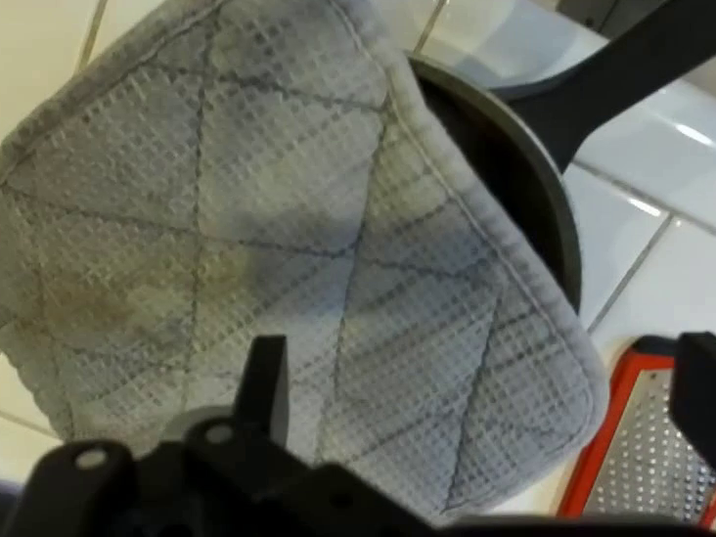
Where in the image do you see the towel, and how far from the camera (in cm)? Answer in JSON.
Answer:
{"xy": [267, 208], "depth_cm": 19.3}

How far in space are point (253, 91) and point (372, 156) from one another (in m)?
0.034

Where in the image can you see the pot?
[551,199]

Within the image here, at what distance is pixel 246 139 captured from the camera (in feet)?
0.606

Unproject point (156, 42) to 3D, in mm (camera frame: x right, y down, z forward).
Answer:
(-49, -56, 176)

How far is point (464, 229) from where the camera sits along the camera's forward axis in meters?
0.190

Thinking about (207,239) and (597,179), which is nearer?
(207,239)

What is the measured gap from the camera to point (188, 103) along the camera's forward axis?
182mm

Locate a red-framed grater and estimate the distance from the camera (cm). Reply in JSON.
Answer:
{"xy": [648, 446], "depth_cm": 31.3}

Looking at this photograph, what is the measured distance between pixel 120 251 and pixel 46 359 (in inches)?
1.95

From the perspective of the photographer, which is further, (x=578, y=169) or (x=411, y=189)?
(x=578, y=169)

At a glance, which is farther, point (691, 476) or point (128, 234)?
point (691, 476)

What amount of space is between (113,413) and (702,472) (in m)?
0.250

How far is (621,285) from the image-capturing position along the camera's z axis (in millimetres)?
293

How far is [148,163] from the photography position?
0.190 m

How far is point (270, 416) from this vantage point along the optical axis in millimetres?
126

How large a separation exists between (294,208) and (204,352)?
0.055 meters

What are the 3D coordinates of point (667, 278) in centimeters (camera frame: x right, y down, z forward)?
(12.5, 0.4, 29.1)

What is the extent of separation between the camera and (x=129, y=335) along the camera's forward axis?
0.215 meters

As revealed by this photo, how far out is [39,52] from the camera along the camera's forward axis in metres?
0.267

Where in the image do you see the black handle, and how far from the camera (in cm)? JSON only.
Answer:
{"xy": [683, 31], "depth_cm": 20.3}
